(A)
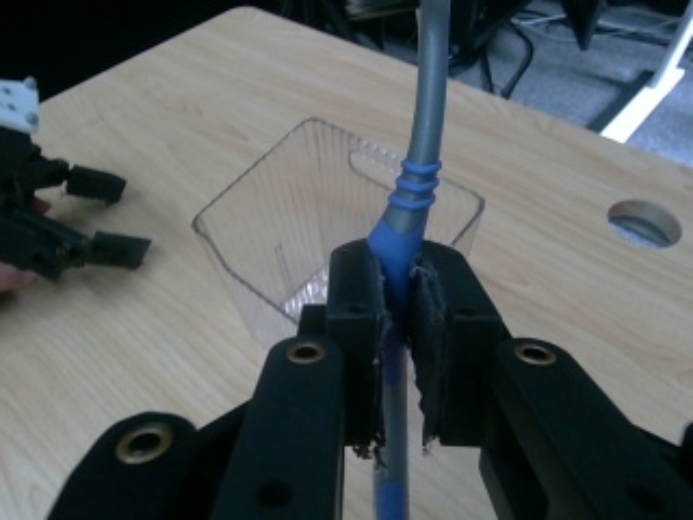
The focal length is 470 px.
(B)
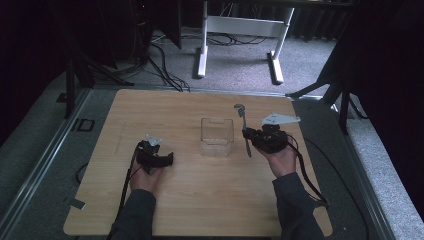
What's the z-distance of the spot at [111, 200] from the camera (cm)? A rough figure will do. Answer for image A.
39cm

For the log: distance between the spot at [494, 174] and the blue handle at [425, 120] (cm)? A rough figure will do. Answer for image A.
32cm

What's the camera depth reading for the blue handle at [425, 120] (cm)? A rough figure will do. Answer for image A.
9cm

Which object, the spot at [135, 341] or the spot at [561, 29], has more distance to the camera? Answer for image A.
the spot at [561, 29]

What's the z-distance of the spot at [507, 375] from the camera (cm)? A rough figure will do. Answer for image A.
7cm

